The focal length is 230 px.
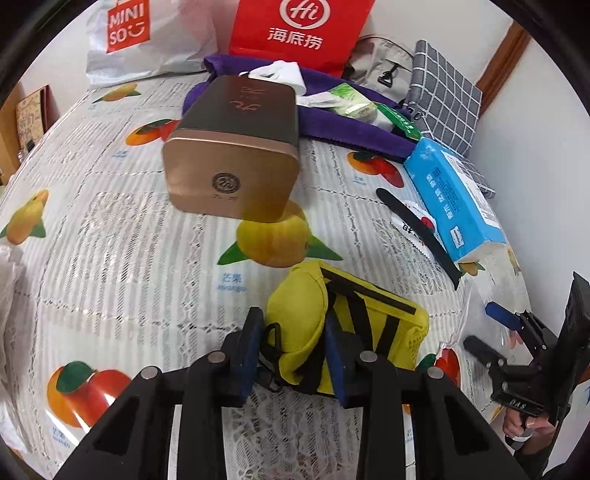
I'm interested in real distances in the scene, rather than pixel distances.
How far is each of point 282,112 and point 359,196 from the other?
0.372 feet

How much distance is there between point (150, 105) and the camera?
0.653 ft

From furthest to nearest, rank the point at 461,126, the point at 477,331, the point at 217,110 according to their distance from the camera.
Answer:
the point at 461,126
the point at 477,331
the point at 217,110

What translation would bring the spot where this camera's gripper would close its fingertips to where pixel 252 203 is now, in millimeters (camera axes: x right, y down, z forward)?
(-25, -69, 13)

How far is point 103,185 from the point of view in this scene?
0.14 m

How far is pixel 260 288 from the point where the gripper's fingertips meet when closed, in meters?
0.03

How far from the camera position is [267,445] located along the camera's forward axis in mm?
93

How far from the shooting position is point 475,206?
181 millimetres

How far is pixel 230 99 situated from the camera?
12.6 cm

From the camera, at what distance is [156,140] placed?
173 millimetres

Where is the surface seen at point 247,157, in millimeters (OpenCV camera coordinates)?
(-23, -53, 112)

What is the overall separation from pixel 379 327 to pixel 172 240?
140mm

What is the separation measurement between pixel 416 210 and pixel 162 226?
245 millimetres

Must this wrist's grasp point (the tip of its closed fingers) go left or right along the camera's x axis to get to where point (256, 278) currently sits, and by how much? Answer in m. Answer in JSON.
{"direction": "left", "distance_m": 0.021}

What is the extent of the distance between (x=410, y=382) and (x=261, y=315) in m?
0.07

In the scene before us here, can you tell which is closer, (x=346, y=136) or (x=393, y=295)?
(x=393, y=295)

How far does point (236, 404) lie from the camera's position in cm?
6.3

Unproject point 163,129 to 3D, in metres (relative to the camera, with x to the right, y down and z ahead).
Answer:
(-0.134, -0.133, 0.183)

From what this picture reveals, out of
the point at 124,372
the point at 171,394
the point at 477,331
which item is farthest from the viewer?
the point at 477,331

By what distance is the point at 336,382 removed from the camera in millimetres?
75

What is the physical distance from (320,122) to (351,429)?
27.3 cm

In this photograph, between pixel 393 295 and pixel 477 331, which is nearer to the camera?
pixel 393 295

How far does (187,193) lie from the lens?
131 mm

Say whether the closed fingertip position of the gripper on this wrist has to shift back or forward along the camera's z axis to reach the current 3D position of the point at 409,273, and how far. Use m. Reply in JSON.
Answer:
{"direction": "forward", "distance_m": 0.050}

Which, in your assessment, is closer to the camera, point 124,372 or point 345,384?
point 345,384

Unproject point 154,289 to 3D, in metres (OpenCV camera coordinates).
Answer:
(-0.081, 0.019, 0.116)

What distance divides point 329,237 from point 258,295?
7.3 cm
